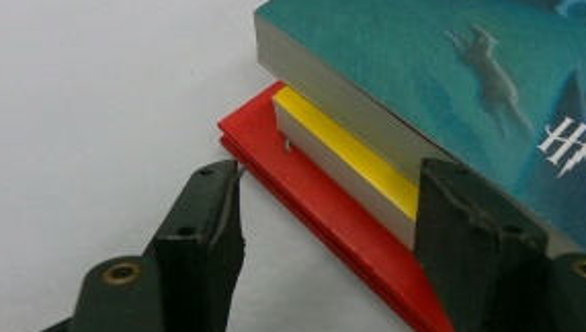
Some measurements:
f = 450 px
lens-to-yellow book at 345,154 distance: 12 cm.
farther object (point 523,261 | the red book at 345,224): The red book at 345,224.
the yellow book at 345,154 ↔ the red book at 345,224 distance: 2 cm.
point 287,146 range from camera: 14 cm.
